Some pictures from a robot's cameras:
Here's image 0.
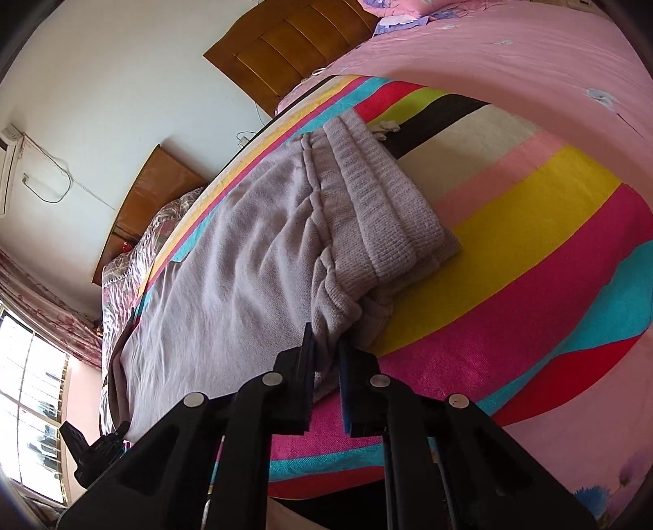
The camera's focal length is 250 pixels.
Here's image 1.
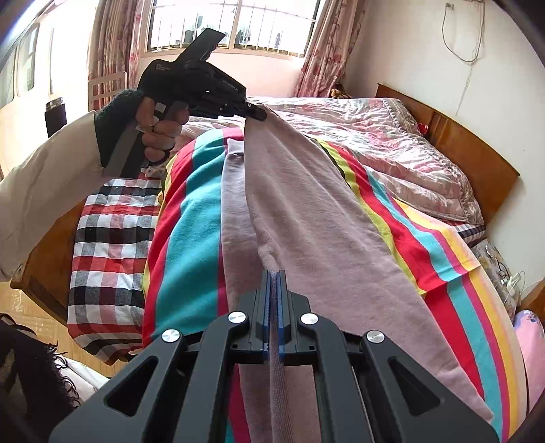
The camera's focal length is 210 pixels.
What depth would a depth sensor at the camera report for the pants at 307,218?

198mm

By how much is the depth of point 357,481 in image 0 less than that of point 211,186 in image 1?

216mm

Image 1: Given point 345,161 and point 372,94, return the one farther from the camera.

point 372,94

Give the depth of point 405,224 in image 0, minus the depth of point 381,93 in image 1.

-1415mm

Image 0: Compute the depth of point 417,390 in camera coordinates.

102mm

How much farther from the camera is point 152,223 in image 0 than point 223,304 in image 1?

1229mm

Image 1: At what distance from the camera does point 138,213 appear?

461mm

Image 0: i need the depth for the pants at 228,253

198mm

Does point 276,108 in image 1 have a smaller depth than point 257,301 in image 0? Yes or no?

no

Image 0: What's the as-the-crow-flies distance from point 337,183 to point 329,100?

284mm

